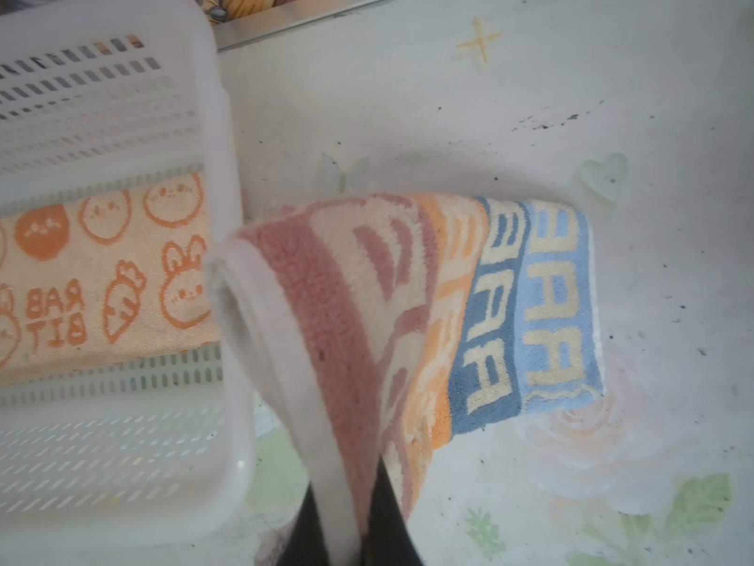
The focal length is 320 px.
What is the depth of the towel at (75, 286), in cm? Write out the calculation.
Physical size ≈ 12.3 cm
Endpoints: (59, 204), (91, 367)
Apparent size = √((91 − 59)² + (367 − 204)²) = 166 px
Distance = focal length × physical size / apparent size = 320 × 12.3 / 166 = 23.7 cm
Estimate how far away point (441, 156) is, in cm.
24.9
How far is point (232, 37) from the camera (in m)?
0.289
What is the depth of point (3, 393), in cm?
27.1
